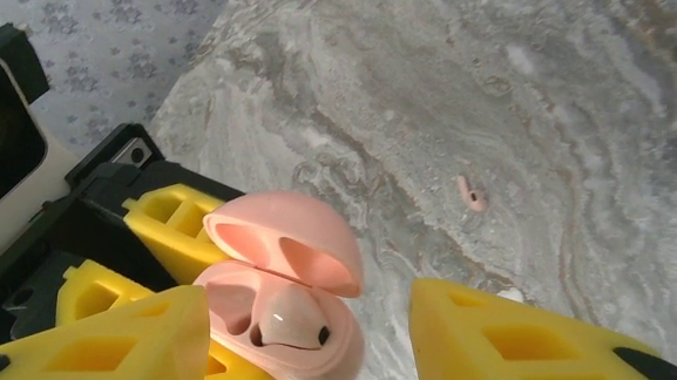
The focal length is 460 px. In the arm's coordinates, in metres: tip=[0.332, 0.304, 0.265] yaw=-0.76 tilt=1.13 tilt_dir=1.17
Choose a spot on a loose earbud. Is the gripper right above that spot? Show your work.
Loose earbud: pixel (468, 192)
Going straight down, the gripper lands at: (351, 314)
Gap right in the picture ≈ -0.029 m, ignoring height (the point only appears right of the landing spot because of the viewpoint)
Gap up in the picture ≈ 0.121 m
Picture right, in the arm's axes = (cos(yaw), sin(yaw)) = (cos(-0.76), sin(-0.76)) = (0.725, -0.689)
Picture up, in the arm's axes = (-sin(yaw), cos(yaw)) = (0.689, 0.725)
Move = gap right × picture right + gap up × picture up = -0.029 × (0.725, -0.689) + 0.121 × (0.689, 0.725) = (0.062, 0.108) m
New position = tip + move = (0.332, 0.304) + (0.062, 0.108) = (0.394, 0.412) m
Distance to move = √(0.062² + 0.108²) = 0.125 m
Lined up (within 0.02 m)? 0.125 ≥ 0.02, so no
